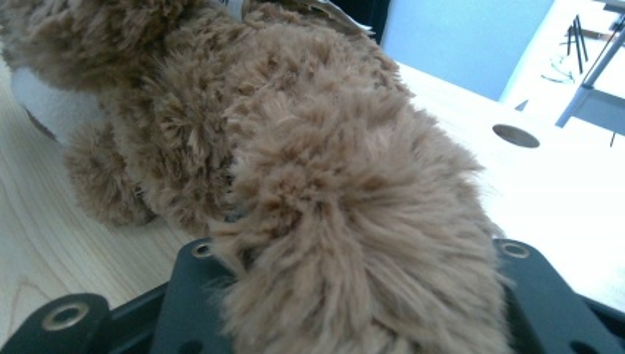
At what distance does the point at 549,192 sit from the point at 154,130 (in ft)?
1.015

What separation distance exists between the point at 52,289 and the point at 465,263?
173 millimetres

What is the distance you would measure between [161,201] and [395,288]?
9.2cm

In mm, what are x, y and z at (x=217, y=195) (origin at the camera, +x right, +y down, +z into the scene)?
(-32, 6, 107)

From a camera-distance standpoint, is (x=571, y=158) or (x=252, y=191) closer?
(x=252, y=191)

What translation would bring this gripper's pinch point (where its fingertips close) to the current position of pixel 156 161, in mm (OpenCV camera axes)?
(-64, -12, 1)

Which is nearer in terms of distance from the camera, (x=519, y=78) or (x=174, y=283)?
(x=174, y=283)

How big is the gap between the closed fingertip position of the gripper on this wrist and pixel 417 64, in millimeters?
1820

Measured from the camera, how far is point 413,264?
0.203 ft

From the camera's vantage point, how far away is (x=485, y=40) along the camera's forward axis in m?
1.520

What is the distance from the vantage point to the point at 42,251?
0.524ft

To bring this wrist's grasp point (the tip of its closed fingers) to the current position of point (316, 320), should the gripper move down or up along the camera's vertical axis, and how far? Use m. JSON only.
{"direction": "down", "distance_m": 0.019}

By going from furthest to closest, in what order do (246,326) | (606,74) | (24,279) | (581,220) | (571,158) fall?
(606,74) → (571,158) → (581,220) → (24,279) → (246,326)

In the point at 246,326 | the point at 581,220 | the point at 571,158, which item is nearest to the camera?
the point at 246,326

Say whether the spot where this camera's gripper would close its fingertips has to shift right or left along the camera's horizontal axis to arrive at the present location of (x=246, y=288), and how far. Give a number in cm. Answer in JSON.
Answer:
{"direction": "left", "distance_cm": 2.1}

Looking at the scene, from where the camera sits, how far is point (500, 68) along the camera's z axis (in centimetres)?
154.7

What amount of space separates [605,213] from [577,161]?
0.290 feet

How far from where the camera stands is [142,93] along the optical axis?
0.368 feet

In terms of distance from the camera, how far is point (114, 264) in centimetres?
15.9

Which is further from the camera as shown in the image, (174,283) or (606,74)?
(606,74)

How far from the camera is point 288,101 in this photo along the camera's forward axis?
8.9 centimetres

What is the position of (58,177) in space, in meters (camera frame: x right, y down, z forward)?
(-0.162, 0.001, 0.203)

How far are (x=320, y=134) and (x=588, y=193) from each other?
321 millimetres

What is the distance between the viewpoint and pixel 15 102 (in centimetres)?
26.3

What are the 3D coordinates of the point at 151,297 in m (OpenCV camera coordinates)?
(-0.035, 0.026, 0.070)

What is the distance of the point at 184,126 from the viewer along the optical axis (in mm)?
105

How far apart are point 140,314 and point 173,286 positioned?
0.011 meters
